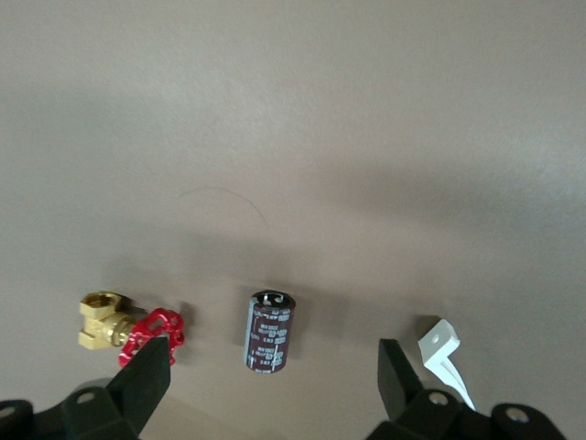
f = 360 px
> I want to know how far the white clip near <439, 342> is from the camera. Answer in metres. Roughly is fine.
0.22 m or so.
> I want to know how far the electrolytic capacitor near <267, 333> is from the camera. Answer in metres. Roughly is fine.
0.22 m or so.
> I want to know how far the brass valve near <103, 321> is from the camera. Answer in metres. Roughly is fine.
0.24 m or so.
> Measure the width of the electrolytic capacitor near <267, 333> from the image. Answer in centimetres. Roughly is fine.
3 cm or so.
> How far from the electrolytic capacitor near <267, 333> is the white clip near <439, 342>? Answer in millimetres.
It's about 106 mm.
